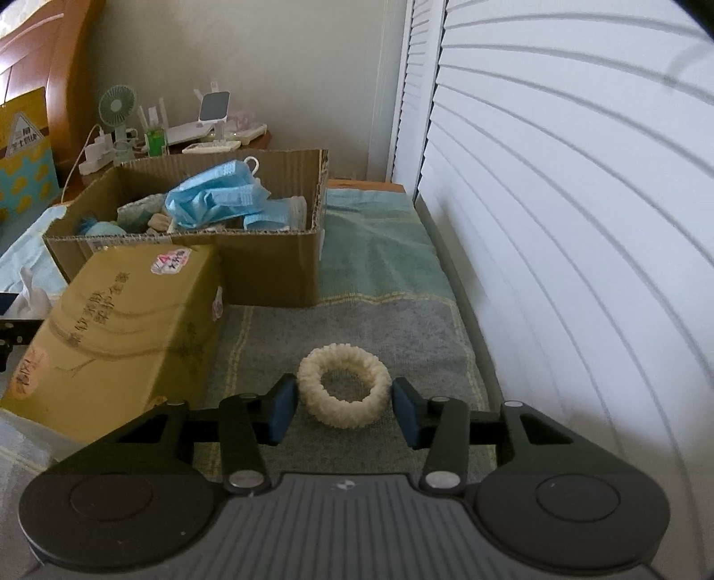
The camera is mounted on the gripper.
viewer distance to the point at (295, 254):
19.2 centimeters
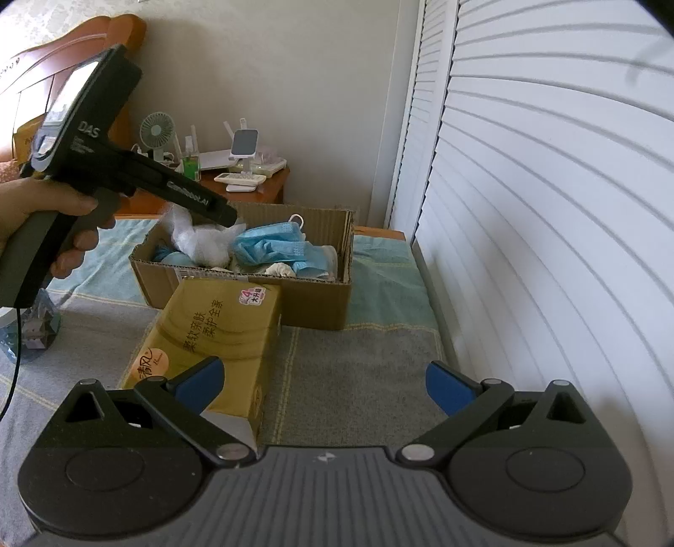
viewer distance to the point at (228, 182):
72.3 centimeters
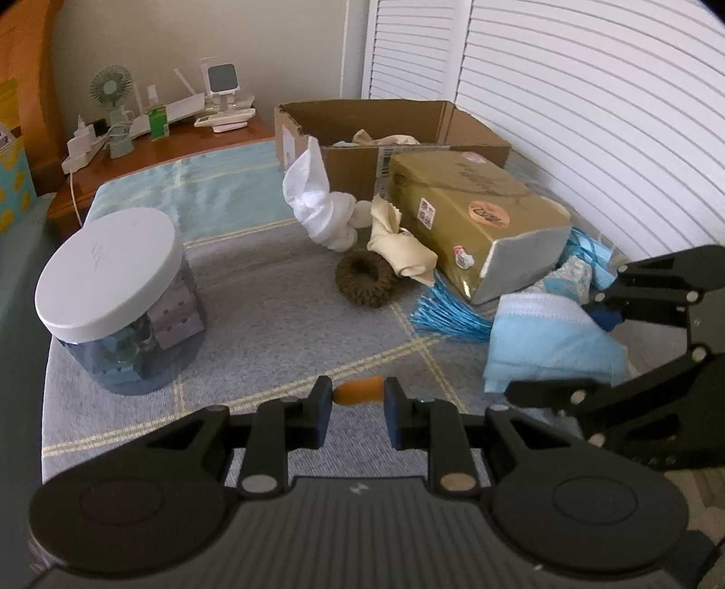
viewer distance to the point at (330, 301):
22.4 centimeters
